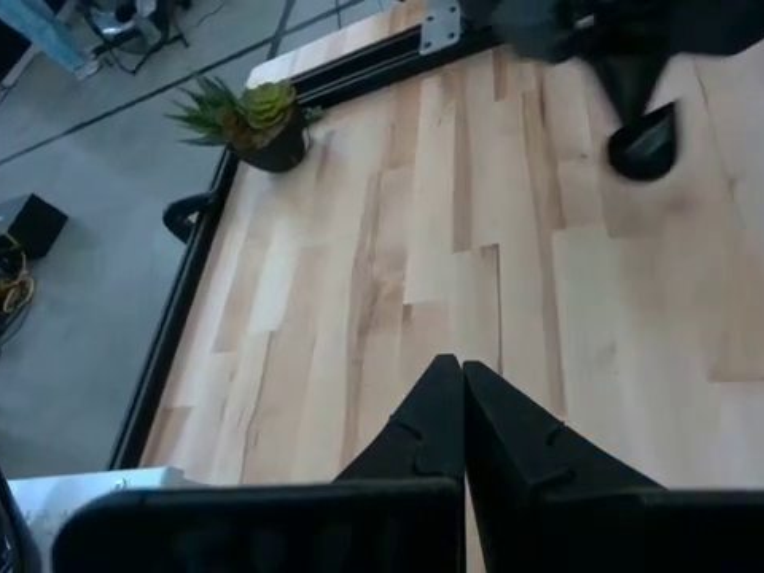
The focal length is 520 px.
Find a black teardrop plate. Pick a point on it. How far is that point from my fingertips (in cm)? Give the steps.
Where the fingertips would meet: pixel (467, 381), depth ≈ 11.0 cm
Black teardrop plate: pixel (643, 142), depth ≈ 34.9 cm
Forward = object depth − fingertip depth = 34.9 − 11.0 = 23.9 cm
Right of the fingertips ≈ 14.2 cm
Down from the fingertips ≈ -12.0 cm
Straight-line distance = √(forward² + right² + down²) = √(23.9² + 14.2² + (-12.0)²) = 30.3 cm
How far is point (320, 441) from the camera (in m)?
0.414
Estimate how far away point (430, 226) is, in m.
0.483
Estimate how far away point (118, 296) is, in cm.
231.0
